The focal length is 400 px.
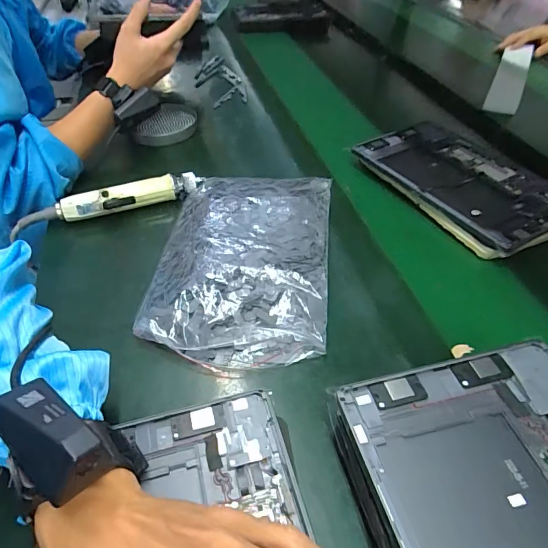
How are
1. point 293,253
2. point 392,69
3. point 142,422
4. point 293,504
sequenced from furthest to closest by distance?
point 392,69
point 293,253
point 142,422
point 293,504

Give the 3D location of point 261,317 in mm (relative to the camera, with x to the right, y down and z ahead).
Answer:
(-13, 42, 389)

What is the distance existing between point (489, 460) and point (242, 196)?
0.36 metres

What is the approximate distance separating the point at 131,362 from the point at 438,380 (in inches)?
10.33

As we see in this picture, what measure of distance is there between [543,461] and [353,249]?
0.28 metres

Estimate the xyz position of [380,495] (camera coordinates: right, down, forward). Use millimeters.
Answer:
(63, 132, 246)

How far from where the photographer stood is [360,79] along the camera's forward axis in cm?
102.7

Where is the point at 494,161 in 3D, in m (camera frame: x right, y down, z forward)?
(0.312, -0.161, 0.595)

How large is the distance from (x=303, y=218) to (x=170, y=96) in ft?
1.67

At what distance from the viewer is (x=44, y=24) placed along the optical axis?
2.649ft

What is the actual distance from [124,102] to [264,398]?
0.46 meters

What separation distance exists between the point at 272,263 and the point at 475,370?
205 mm

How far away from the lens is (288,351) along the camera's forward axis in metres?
0.37

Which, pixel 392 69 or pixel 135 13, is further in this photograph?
pixel 392 69

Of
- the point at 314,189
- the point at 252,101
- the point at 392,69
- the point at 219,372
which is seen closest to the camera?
the point at 219,372

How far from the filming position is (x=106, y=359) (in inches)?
11.41

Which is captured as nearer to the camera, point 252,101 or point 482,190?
point 482,190

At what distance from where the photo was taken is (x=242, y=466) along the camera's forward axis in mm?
281

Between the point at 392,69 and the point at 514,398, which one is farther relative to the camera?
the point at 392,69

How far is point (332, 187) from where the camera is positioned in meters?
0.56

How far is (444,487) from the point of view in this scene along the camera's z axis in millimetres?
257

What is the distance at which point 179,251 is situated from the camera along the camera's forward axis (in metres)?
0.44

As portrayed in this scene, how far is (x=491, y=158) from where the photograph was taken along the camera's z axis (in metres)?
0.60
